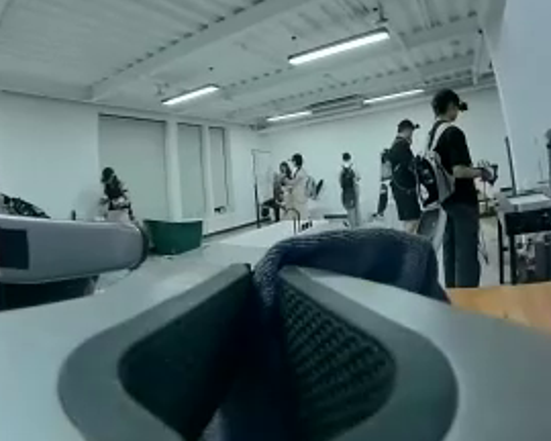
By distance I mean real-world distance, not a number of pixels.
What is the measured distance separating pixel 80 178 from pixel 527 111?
240.16 inches

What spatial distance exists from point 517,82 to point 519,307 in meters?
3.04

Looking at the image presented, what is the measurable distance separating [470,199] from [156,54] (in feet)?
11.74

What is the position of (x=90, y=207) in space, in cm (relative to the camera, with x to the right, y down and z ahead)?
(-293.2, -6.5, 460.8)

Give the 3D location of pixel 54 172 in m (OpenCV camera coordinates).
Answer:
(-3.304, -0.510, 4.050)

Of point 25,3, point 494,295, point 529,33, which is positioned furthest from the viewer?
point 529,33

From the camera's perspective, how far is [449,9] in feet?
8.61

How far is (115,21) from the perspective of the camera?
7.655ft

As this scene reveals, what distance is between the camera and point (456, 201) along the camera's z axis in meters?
2.13

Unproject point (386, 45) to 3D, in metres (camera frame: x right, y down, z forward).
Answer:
(1.510, -2.212, 3.453)

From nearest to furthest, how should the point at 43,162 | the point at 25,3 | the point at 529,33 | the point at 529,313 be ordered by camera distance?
the point at 529,313
the point at 25,3
the point at 529,33
the point at 43,162

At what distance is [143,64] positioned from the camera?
3.31 metres

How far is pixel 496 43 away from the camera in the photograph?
8.539 ft

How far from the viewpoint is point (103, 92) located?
3859mm

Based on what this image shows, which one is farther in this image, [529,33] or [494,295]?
[529,33]

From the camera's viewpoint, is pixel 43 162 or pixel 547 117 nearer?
pixel 547 117

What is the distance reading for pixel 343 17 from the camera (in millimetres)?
2763

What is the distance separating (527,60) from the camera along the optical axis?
259.6cm

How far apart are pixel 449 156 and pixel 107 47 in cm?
366.6

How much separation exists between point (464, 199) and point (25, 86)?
5214mm

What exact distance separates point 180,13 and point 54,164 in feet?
10.37

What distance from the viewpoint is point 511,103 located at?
2.68m
